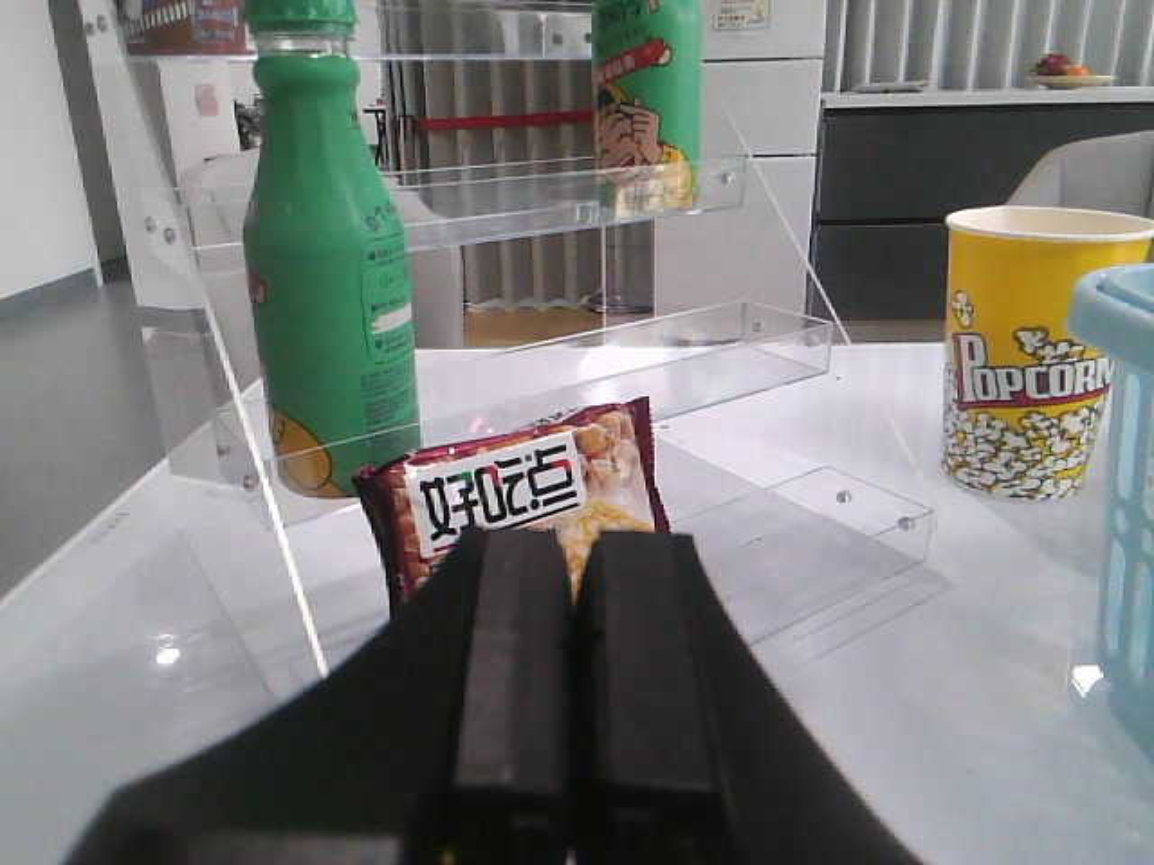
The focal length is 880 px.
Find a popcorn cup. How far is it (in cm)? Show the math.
Position in the image: (1028, 388)
Endpoints: (1039, 500), (1050, 208)
Span in pixels = √((1050 − 1039)² + (500 − 208)²) = 292 px
Real span ≈ 19.7 cm
Distance = focal length × real span ÷ span in pixels = 880 × 19.7 ÷ 292 = 59.4 cm
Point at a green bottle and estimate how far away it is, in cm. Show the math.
Position in the image: (327, 260)
Endpoints: (245, 255), (402, 233)
Span in pixels = √((402 − 245)² + (255 − 233)²) = 159 px
Real span ≈ 6.3 cm
Distance = focal length × real span ÷ span in pixels = 880 × 6.3 ÷ 159 = 34.9 cm
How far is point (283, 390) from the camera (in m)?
0.37
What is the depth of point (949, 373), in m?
0.60
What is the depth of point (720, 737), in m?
0.08
